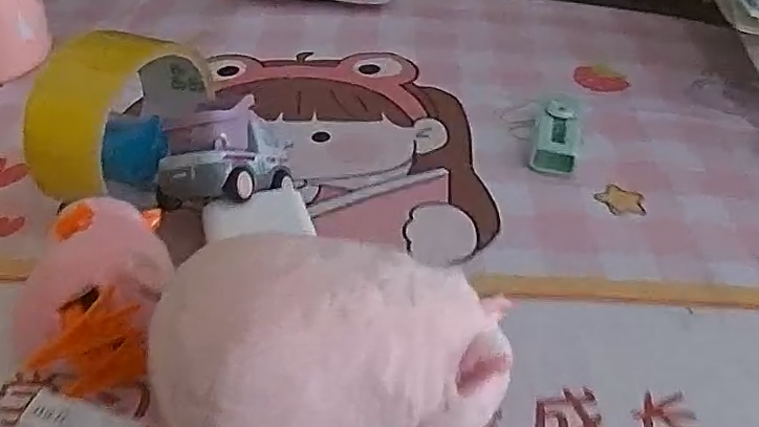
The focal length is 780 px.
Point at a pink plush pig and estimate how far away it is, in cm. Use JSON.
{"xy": [325, 375], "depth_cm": 20.5}
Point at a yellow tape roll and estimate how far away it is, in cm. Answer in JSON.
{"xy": [84, 123], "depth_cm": 28.9}
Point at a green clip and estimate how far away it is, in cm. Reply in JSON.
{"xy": [550, 133], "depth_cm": 39.0}
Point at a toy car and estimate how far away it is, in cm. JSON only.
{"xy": [220, 154], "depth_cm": 30.4}
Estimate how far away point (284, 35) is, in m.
0.503
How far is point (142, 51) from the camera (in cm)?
30.1
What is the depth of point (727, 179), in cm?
39.7
